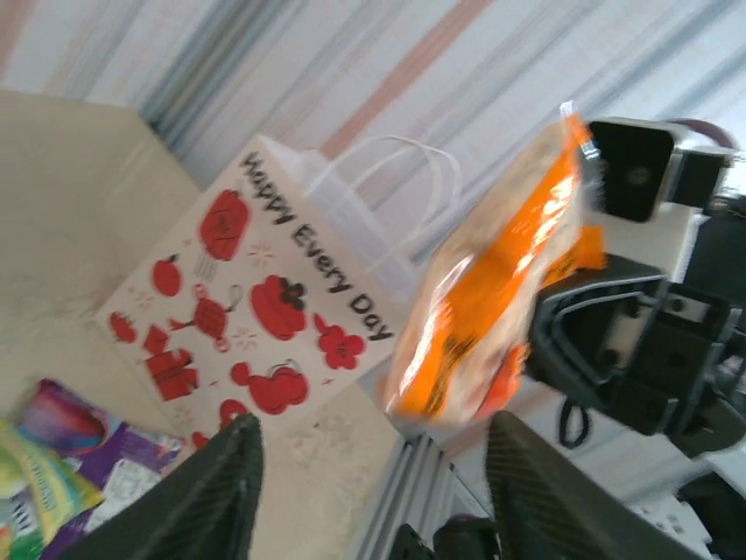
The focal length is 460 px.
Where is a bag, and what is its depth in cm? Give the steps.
Position in the image: (252, 312)
Endpoints: (202, 195), (342, 389)
Size in the image = sqrt((342 - 202)^2 + (389 - 195)^2) = 239 px
Physical size: about 20.5 cm
Depth = focal length * physical size / size in the image = 460 * 20.5 / 239 = 39.5 cm
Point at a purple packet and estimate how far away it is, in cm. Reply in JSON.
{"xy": [122, 457], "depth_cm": 36.2}
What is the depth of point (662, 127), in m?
0.192
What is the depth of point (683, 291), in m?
0.196
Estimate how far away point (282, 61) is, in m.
0.735
